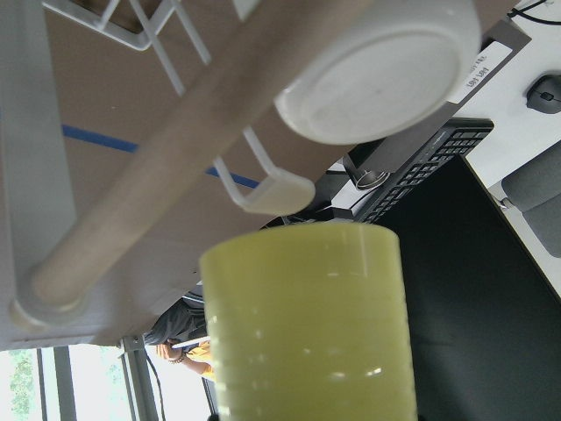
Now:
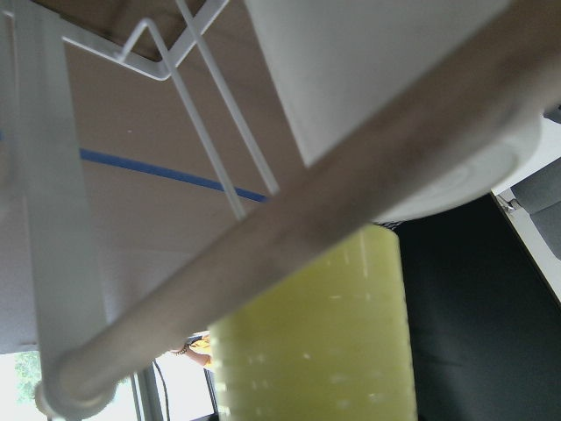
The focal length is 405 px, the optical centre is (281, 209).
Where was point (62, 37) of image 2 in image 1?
[42, 3]
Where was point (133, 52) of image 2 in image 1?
[113, 22]
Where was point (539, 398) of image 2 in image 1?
[529, 371]
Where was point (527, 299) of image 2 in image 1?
[513, 273]
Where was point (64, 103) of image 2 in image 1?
[43, 56]
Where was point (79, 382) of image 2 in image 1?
[51, 285]
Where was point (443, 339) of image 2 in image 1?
[433, 320]
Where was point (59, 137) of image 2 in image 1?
[37, 84]
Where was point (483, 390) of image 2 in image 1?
[475, 368]
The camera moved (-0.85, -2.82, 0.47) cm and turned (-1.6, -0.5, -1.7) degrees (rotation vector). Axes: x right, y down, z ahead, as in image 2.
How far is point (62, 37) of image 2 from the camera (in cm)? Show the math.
Same point in image 1: (42, 3)
Lens distortion: small
Without the rotation = (42, 3) rotated by (1.6, 0.5, 1.7) degrees = (50, -17)
Disparity in y = -17 - 37 = -54 px
Pixels from centre = -17 - 209 = -226 px
Depth = (focal length × move down - pixels from centre × move ahead) / disparity = (405 × (-2.82) - (-226) × 0.47) / (-54) = (-1142.1 - (-106.22)) / (-54) = -1035.88 / (-54) = 19.2 cm
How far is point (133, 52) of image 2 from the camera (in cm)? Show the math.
Same point in image 1: (113, 22)
Lens distortion: small
Without the rotation = (113, 22) rotated by (1.6, 0.5, 1.7) degrees = (121, 4)
Disparity in y = 4 - 52 = -48 px
Pixels from centre = 4 - 209 = -205 px
Depth = (focal length × move down - pixels from centre × move ahead) / disparity = (405 × (-2.82) - (-205) × 0.47) / (-48) = (-1142.1 - (-96.35)) / (-48) = -1045.75 / (-48) = 21.8 cm
